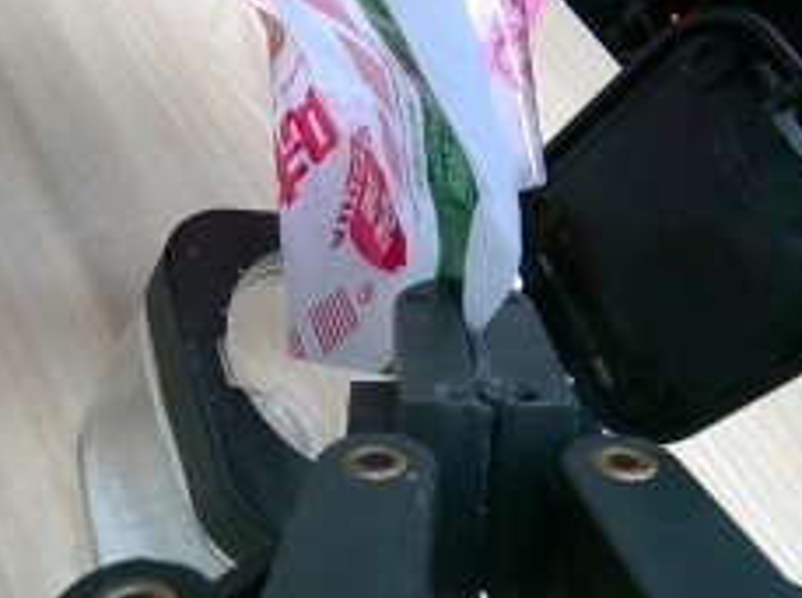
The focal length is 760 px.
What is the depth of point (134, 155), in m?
0.269
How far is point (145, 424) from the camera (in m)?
0.151
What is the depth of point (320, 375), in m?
0.252
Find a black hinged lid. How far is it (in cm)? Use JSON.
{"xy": [723, 257], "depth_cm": 14.8}
